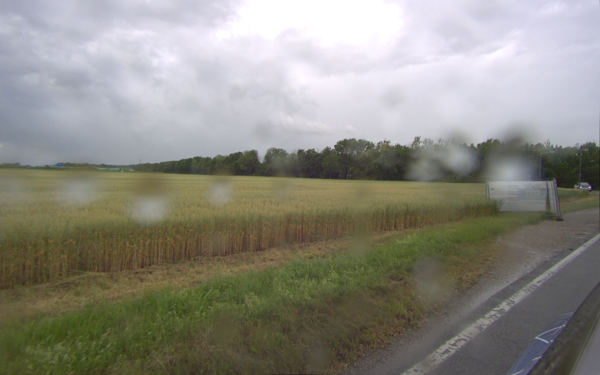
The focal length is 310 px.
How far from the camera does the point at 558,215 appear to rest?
17.4m

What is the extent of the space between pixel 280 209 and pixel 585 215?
1752cm

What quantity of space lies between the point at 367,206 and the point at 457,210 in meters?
6.56

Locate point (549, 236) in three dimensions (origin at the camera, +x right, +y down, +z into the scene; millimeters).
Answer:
(7590, 1522, 9298)

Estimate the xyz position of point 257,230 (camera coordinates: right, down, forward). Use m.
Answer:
(-0.98, 1.15, 8.00)

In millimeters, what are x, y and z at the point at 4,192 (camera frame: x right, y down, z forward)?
(-11496, 307, 12232)

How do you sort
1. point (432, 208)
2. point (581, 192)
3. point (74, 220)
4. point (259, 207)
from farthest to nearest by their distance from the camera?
point (581, 192), point (432, 208), point (259, 207), point (74, 220)

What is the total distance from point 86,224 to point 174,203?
3180 mm

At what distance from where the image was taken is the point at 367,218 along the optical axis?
414 inches

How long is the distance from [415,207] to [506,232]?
306 cm

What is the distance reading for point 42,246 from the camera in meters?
5.35

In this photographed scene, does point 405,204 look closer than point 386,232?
No

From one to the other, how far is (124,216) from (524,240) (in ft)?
33.2

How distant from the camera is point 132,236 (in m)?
6.14

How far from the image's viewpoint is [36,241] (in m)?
5.09

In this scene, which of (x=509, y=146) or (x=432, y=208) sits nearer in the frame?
(x=432, y=208)

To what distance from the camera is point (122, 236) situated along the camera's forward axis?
607 cm

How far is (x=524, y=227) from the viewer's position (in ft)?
37.3

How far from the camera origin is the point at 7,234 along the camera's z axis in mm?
4916

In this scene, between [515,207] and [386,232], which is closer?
[386,232]

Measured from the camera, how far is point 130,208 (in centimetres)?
749

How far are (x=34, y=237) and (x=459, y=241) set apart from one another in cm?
898

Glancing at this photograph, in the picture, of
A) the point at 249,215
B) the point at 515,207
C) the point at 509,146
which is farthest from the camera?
the point at 509,146
